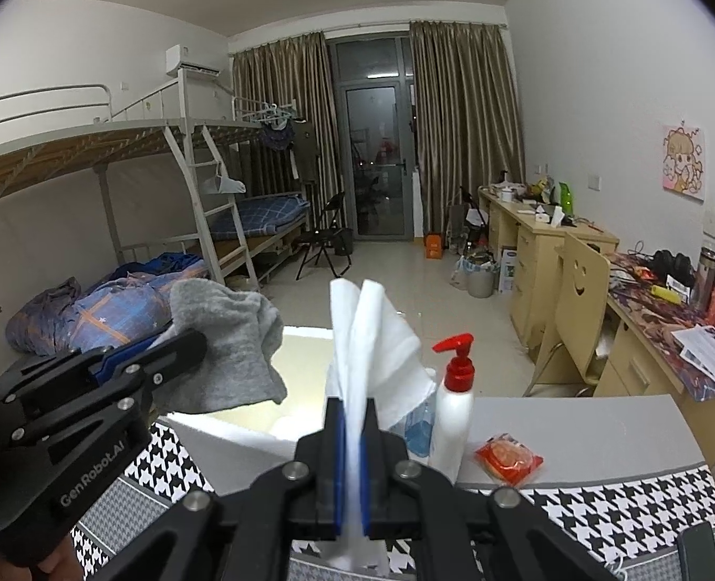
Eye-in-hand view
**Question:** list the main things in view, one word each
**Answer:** Grippers, cloths, box, bottle, packet, table, chairs, desks, beds, curtains, door

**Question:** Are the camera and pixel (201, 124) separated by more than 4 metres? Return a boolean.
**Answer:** False

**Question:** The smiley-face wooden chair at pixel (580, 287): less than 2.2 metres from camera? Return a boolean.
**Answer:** True

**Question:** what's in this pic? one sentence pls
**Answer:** A gripper holds a white cloth over a table in a dorm-style room, with another gripper arm holding a grey cloth next to it.

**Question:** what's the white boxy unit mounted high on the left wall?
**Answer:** It's an air conditioner.

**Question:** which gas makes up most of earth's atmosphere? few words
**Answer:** Nitrogen, about 78%

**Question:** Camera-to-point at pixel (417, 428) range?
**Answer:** About 0.36 metres.

